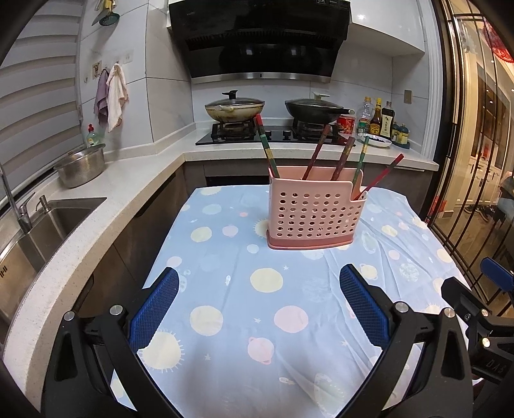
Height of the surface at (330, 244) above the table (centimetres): 0.0
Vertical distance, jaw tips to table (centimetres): 16.8
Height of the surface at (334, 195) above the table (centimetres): 11.5
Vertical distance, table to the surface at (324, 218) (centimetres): 7.0
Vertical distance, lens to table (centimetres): 26.9
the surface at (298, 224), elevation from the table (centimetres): 5.7
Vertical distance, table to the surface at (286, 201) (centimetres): 10.2
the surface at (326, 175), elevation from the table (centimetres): 12.4
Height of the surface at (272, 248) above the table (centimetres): 0.0
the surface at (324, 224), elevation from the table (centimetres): 5.6
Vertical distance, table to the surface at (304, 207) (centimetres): 9.1
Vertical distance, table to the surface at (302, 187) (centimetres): 13.0
